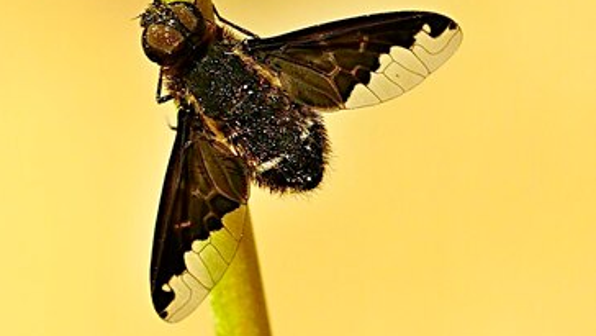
(1) Please report the distance between the lens and the bee fly near (259, 120).
Solution: 10.1 centimeters
